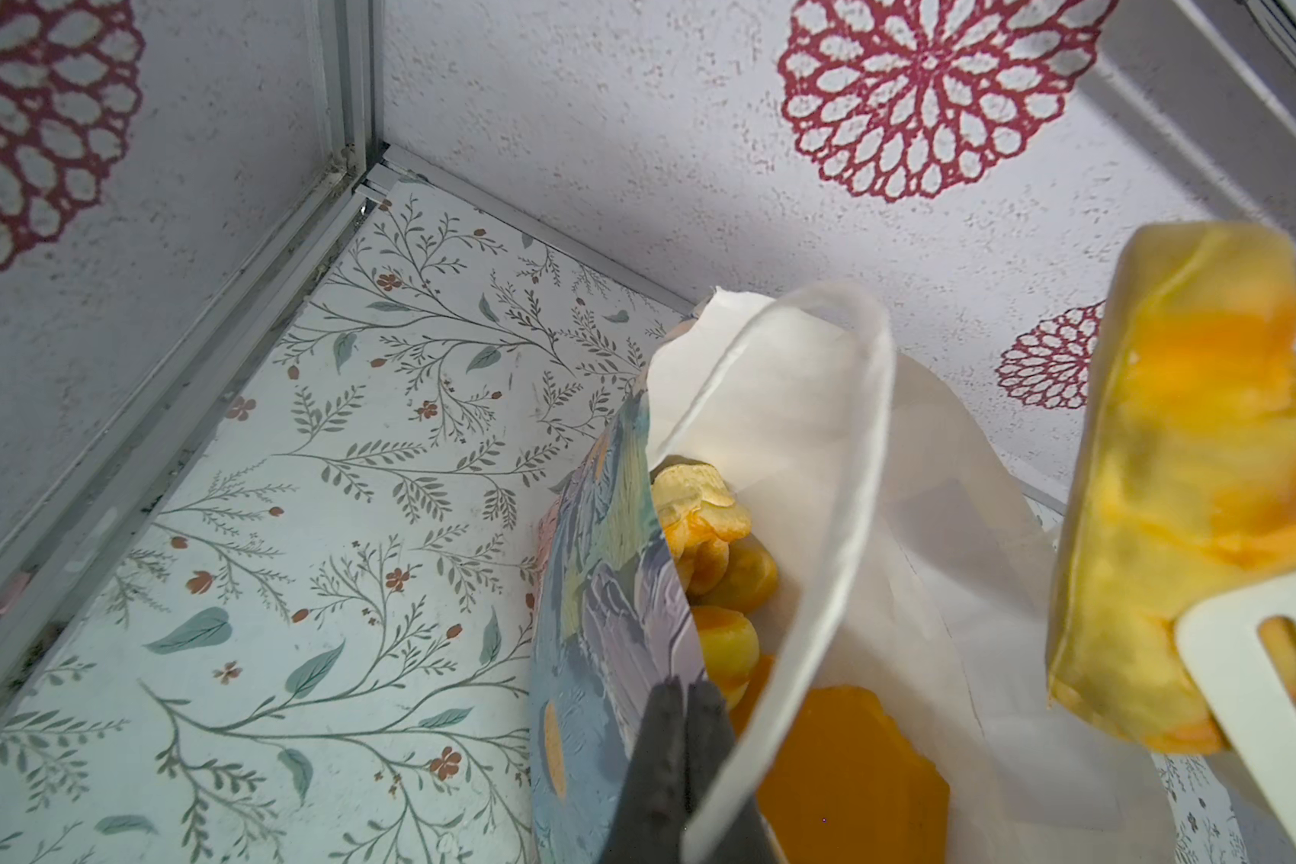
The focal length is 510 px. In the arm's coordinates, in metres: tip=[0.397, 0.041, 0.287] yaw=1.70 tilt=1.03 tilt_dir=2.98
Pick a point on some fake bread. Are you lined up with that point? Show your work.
Fake bread: pixel (1198, 481)
Where the gripper would land, going straight down: (481, 718)
Error right in the picture ≈ 0.091 m
Error up in the picture ≈ 0.039 m
Picture right, in the arm's axes = (cos(yaw), sin(yaw)) = (cos(1.70), sin(1.70)) = (-0.129, 0.992)
Picture up, in the arm's axes = (-sin(yaw), cos(yaw)) = (-0.992, -0.129)
Move = error right · picture right + error up · picture up = 0.091 · (-0.129, 0.992) + 0.039 · (-0.992, -0.129) = (-0.050, 0.085) m
Goal = tip + move = (0.397, 0.041) + (-0.050, 0.085) = (0.347, 0.126) m
Distance to move = √((-0.050)² + 0.085²) = 0.099 m
Lined up (within 0.02 m)? 0.099 ≥ 0.02, so no
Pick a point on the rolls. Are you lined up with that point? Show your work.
Rolls: pixel (709, 536)
Where the gripper would land, going straight down: (481, 718)
Error right in the picture ≈ 0.085 m
Error up in the picture ≈ 0.081 m
Picture right, in the arm's axes = (cos(yaw), sin(yaw)) = (cos(1.70), sin(1.70)) = (-0.129, 0.992)
Picture up, in the arm's axes = (-sin(yaw), cos(yaw)) = (-0.992, -0.129)
Move = error right · picture right + error up · picture up = 0.085 · (-0.129, 0.992) + 0.081 · (-0.992, -0.129) = (-0.091, 0.074) m
Goal = tip + move = (0.397, 0.041) + (-0.091, 0.074) = (0.306, 0.115) m
Distance to move = √((-0.091)² + 0.074²) = 0.117 m
Lined up (within 0.02 m)? 0.117 ≥ 0.02, so no
